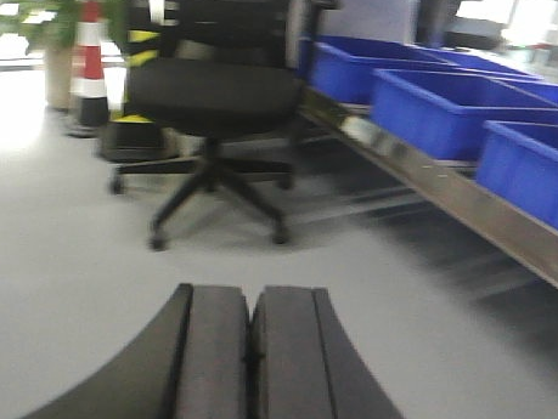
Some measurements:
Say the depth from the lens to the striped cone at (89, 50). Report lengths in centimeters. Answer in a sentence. Looking through the camera, the striped cone at (89, 50) is about 229.1 centimeters away.
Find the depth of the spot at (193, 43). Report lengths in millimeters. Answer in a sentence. The camera is separated from the spot at (193, 43) by 2087 millimeters.
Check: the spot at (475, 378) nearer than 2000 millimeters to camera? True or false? True
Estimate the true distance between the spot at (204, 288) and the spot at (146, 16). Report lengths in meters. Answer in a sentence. A string stretched from the spot at (204, 288) to the spot at (146, 16) would measure 2.030 meters.
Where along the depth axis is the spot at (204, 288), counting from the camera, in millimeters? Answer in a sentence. The camera is separated from the spot at (204, 288) by 120 millimeters.
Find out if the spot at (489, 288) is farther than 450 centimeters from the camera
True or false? False
